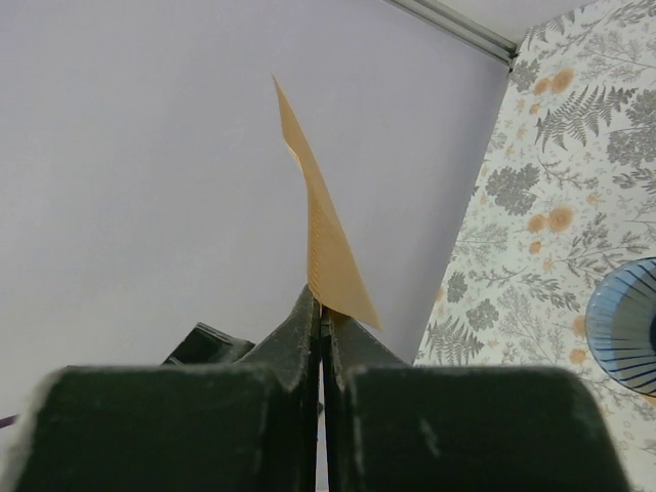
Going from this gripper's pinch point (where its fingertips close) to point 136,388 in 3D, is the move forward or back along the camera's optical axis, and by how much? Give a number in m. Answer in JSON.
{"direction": "back", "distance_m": 0.116}

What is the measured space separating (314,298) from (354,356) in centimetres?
4.4

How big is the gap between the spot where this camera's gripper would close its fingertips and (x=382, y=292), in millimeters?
699

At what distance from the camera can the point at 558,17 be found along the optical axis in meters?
0.684

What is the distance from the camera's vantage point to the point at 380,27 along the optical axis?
2.423 feet

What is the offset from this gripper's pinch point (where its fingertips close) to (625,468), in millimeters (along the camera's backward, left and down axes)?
(-272, -319, 217)

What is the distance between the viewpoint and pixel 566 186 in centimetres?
58.8

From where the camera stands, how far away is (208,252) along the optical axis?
2.343ft

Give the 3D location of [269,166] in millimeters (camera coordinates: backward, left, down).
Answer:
(-721, 103, -145)

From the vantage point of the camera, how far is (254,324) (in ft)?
2.501

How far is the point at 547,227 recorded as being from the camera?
0.601m

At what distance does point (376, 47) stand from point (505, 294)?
498mm

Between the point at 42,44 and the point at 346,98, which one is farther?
the point at 346,98

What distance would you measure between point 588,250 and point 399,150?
0.387 m

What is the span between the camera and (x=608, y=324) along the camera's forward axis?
0.308m

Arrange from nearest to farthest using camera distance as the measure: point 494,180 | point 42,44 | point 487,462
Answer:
1. point 487,462
2. point 42,44
3. point 494,180

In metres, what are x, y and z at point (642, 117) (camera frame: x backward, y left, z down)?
(-0.508, -0.404, -0.166)

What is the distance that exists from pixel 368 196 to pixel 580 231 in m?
0.368

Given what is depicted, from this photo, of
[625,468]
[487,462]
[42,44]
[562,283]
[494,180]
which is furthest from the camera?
[494,180]

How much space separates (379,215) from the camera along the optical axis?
80.2 centimetres

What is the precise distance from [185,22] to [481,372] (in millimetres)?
754

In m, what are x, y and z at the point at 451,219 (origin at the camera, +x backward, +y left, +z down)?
(-0.852, -0.266, -0.059)

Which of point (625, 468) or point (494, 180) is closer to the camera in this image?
point (625, 468)

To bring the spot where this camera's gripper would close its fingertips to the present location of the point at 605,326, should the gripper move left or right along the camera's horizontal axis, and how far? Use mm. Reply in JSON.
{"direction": "right", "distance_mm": 218}

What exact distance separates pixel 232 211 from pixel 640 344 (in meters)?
0.594

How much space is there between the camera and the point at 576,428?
3.1cm

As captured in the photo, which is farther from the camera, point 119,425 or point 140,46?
point 140,46
